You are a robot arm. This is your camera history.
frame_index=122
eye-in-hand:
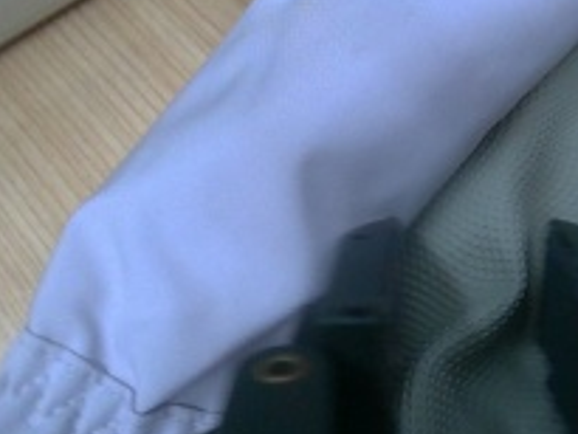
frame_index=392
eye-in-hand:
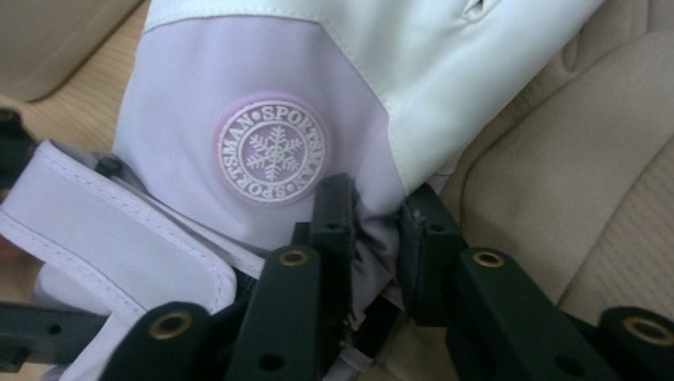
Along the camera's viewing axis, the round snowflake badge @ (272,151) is 8.9 cm out.
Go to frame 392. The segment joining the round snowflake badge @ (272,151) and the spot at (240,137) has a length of 0.9 cm.
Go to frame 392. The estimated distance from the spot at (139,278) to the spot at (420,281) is 7.2 cm.
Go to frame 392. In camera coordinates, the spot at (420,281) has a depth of 7.7 cm.
